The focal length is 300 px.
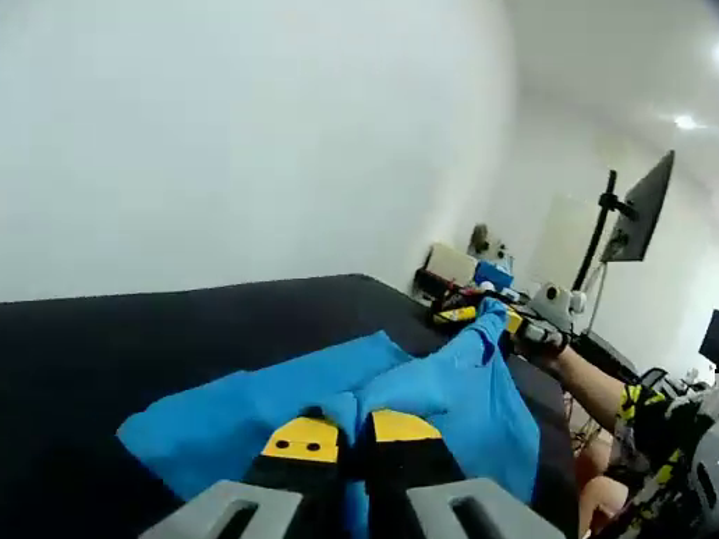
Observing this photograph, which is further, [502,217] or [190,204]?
[502,217]

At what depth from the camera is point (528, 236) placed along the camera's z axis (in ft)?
7.15

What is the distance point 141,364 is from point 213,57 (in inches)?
15.59

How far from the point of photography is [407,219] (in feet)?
3.39

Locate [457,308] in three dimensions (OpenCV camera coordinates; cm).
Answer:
(24.5, 9.5, 70.1)

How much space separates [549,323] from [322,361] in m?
0.36

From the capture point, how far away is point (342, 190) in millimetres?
662

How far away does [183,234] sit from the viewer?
387 mm

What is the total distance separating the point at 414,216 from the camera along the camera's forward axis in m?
1.08

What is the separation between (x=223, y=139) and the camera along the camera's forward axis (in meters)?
0.37

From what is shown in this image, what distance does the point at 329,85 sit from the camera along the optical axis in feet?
1.57

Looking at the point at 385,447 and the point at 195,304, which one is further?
the point at 195,304

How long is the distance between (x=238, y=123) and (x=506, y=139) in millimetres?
2258

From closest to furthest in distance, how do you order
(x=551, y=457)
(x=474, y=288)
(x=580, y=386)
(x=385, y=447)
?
(x=385, y=447) → (x=551, y=457) → (x=580, y=386) → (x=474, y=288)

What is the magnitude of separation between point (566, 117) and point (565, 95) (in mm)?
212

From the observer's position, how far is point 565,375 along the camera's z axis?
0.42 metres

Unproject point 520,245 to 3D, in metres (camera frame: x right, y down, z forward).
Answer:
(1.355, -0.207, 2.216)

